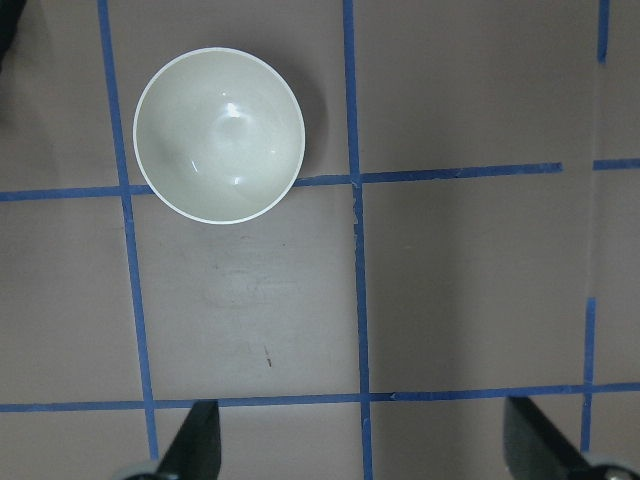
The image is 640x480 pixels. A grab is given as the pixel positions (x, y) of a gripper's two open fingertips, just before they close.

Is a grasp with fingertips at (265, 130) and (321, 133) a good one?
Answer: Yes

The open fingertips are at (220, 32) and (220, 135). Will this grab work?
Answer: Yes

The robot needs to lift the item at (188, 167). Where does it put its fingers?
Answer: [[232, 116], [247, 45]]

